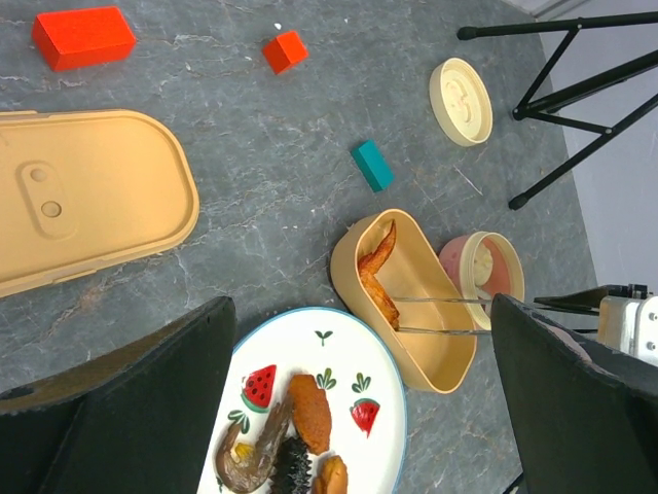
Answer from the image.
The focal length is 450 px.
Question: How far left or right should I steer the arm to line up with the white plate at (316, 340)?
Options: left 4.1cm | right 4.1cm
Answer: left 4.1cm

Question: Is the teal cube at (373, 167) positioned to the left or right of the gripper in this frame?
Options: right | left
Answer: right

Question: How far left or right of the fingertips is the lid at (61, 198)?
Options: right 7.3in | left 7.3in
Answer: left 7.3in

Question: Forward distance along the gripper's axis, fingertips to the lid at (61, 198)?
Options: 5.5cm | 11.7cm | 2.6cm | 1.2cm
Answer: 11.7cm

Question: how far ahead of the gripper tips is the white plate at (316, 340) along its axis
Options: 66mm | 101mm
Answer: 101mm

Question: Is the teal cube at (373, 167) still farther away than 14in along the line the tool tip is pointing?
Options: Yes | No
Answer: No

